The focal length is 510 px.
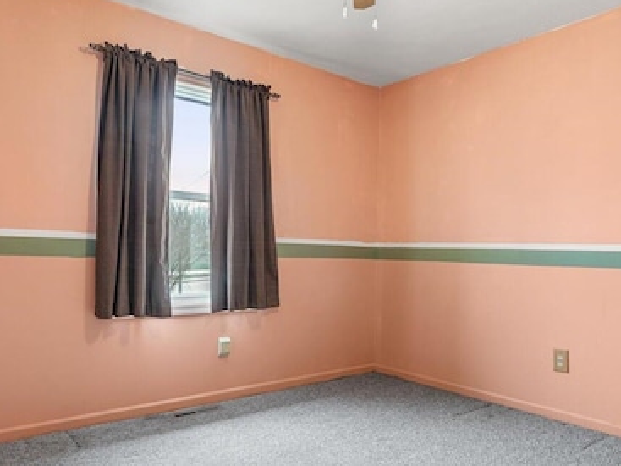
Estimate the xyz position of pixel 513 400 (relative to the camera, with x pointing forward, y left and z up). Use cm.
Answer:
(315, -128, -106)

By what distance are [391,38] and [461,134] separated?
828 millimetres

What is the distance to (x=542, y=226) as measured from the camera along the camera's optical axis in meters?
3.11

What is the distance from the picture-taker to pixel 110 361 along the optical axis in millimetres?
2791

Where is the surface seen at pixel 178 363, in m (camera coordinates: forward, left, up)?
(3.04, 0.80, -0.79)

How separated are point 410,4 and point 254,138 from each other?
4.03 ft

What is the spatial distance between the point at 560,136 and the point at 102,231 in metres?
2.68

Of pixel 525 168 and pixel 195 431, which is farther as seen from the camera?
pixel 525 168

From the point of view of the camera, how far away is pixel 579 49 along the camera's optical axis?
2.99 m

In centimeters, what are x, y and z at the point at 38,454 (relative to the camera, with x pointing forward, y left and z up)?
(228, 125, -102)

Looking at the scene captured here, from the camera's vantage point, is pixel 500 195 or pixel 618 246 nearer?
pixel 618 246

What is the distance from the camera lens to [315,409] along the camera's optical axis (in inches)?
121

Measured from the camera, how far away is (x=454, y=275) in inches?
140

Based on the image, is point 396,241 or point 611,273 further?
point 396,241

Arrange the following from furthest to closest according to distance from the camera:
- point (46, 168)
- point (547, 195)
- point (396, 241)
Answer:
1. point (396, 241)
2. point (547, 195)
3. point (46, 168)

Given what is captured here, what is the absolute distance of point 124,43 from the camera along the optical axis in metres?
2.91

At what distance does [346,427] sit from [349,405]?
419 millimetres

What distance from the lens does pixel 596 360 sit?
9.18 feet

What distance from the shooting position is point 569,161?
300 cm

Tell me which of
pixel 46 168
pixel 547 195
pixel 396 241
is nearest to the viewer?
pixel 46 168

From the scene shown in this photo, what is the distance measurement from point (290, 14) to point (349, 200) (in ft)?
4.80

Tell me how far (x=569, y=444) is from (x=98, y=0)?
3.40 metres

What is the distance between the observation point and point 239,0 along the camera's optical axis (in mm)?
2877
